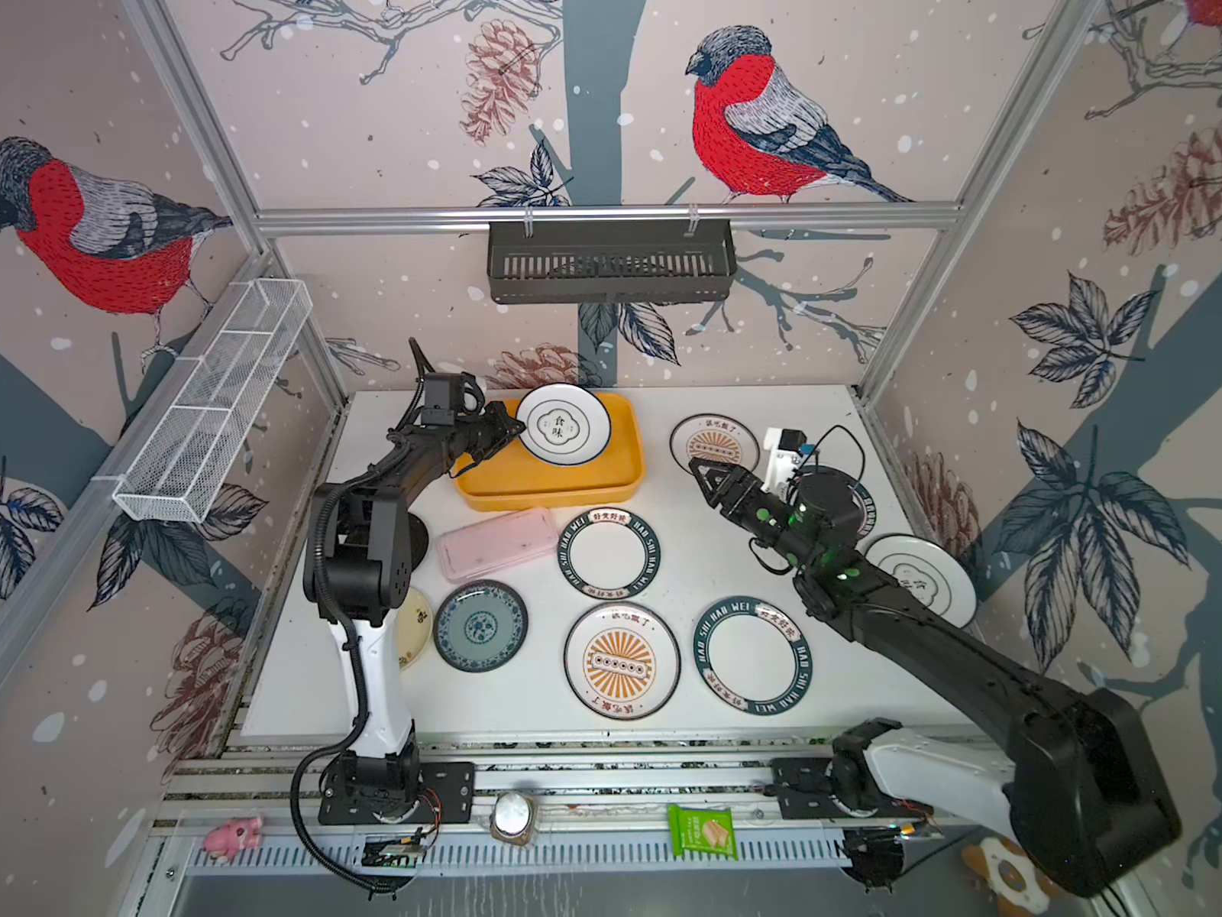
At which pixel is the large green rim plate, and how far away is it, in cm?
(753, 655), 85.6 cm
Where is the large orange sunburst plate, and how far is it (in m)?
(622, 662), 0.852 m
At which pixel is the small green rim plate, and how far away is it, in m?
(606, 552), 0.974 m
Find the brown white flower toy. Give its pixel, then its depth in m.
(1016, 887), 0.653 m
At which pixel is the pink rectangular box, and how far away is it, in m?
(517, 538), 0.979 m
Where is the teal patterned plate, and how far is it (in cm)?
(480, 626), 89.3 cm
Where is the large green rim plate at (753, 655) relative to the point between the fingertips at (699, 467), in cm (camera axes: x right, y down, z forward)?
9.7, 29.3, 6.0
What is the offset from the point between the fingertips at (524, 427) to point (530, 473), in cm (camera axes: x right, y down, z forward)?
1.4, 8.1, -3.7
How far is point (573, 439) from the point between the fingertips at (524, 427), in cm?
9.3
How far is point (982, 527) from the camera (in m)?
0.916
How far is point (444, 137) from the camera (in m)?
0.872
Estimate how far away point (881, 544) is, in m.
0.968
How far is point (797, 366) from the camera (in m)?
1.216
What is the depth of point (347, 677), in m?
0.598
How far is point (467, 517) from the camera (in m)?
1.016
